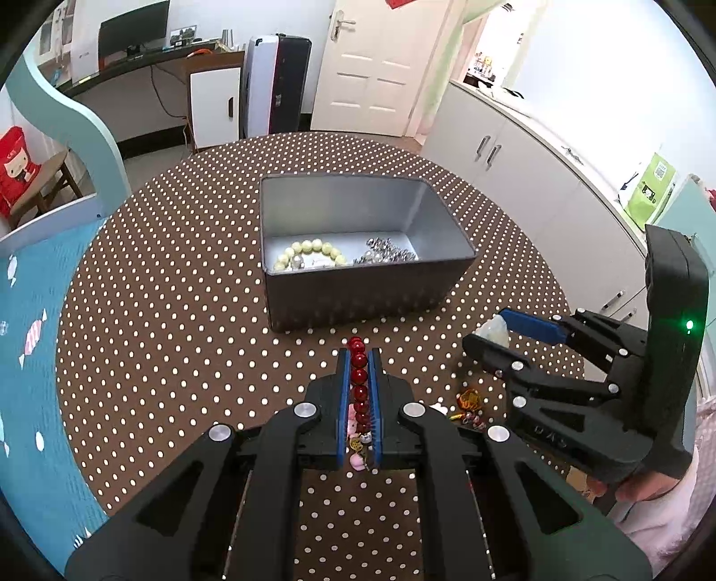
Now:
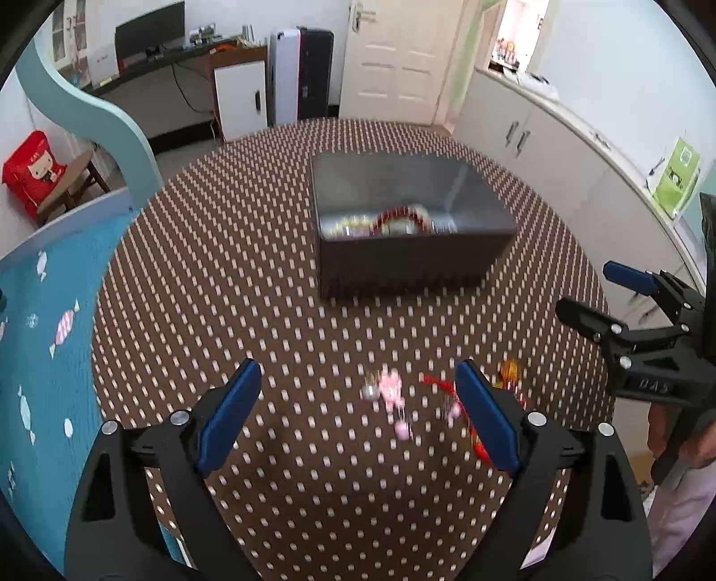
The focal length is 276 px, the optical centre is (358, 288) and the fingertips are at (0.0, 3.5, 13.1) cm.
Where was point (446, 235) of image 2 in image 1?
[399, 264]
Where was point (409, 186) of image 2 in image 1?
[366, 208]
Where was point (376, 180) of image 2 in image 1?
[331, 203]
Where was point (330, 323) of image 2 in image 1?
[283, 353]
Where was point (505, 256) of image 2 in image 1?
[468, 277]
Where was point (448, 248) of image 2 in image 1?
[402, 276]
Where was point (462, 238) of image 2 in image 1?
[417, 266]
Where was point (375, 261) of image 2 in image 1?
[325, 292]
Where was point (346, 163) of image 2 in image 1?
[299, 185]
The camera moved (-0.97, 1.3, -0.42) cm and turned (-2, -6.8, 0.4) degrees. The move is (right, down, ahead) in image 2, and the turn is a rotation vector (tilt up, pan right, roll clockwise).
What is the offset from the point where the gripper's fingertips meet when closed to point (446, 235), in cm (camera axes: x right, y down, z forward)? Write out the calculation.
In image 1: (399, 264)
Lens distortion: too large to triangulate
Depth by eye ≈ 16.2 cm
Right of the camera ≈ 5.4 cm
Down from the camera ≈ -3.3 cm
Offset = (right, down, depth) − fingertips = (5.4, -3.3, 16.2) − (0.0, 3.5, 13.1) = (5.4, -6.8, 3.1) cm
Between the fingers? no
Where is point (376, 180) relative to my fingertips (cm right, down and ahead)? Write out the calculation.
In image 1: (331, 203)
Lens distortion: too large to triangulate
Depth by eye ≈ 22.8 cm
Right of the camera ≈ 1.6 cm
Down from the camera ≈ -9.4 cm
Offset = (right, down, depth) − fingertips = (1.6, -9.4, 22.8) − (0.0, 3.5, 13.1) = (1.6, -12.9, 9.7) cm
Between the fingers? no
